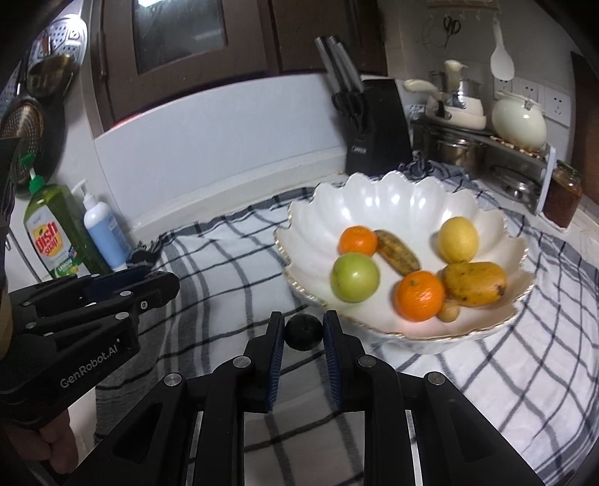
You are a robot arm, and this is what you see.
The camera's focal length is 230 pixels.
Which is nearer to bumping into the top border of the picture: the lemon or the small dark round fruit at 302,335? Answer: the lemon
If you nudge a selection box from the green fruit at 354,276 to the lemon on this image using arrow keys, do you press left or right? Answer: right
Reading this image like a line of Arabic text, which would you reach first, the lemon or the green fruit at 354,276? Answer: the lemon
Dragging both straight at the camera, does the green fruit at 354,276 reach it after the small dark round fruit at 302,335? Answer: yes
Cutting away the image from the top down, is the small dark round fruit at 302,335 gone before the lemon? Answer: no
